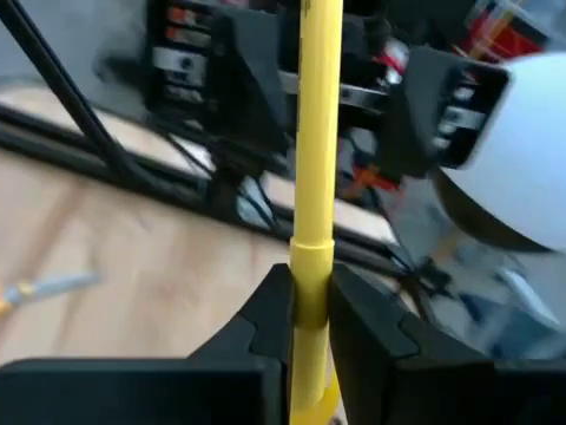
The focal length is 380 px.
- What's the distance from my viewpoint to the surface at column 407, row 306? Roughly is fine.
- about 0.61m
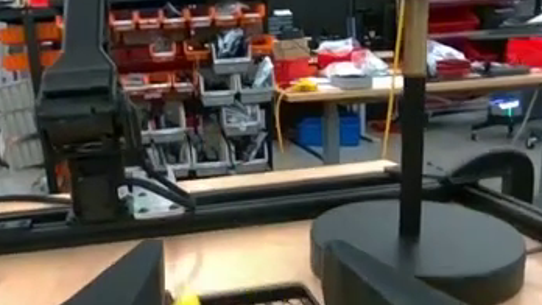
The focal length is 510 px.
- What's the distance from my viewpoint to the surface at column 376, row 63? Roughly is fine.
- about 2.38m
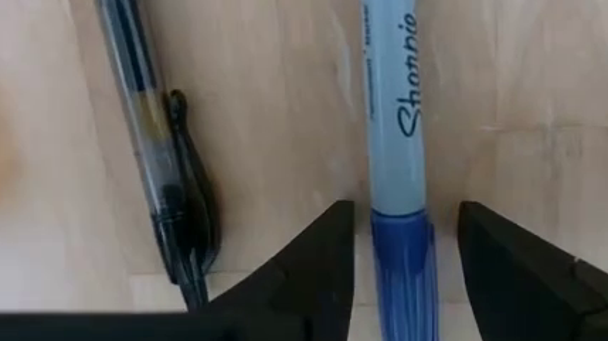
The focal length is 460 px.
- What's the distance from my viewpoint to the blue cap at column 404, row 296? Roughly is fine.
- about 0.10m
